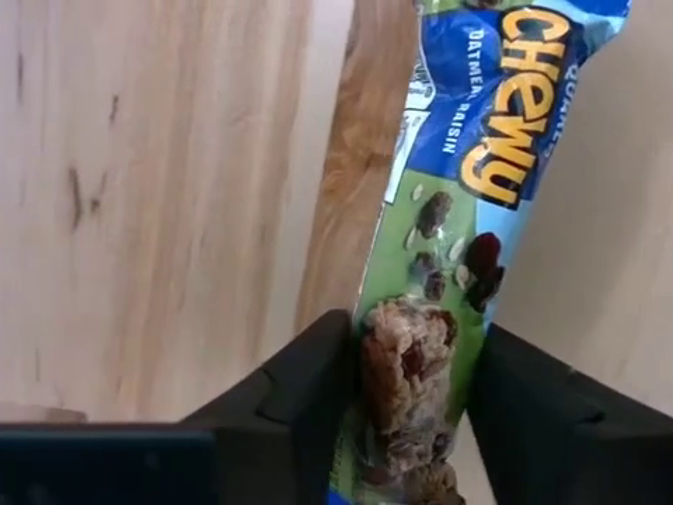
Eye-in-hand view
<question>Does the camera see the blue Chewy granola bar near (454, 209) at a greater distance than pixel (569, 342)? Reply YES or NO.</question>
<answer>NO</answer>
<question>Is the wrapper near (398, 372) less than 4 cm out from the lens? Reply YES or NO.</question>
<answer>NO</answer>
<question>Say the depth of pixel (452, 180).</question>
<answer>7.9 cm</answer>
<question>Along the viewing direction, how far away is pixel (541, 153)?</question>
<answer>7.6 cm</answer>
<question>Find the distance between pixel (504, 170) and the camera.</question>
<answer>7.6 cm</answer>
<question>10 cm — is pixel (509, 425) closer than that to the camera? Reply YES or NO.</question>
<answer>YES</answer>
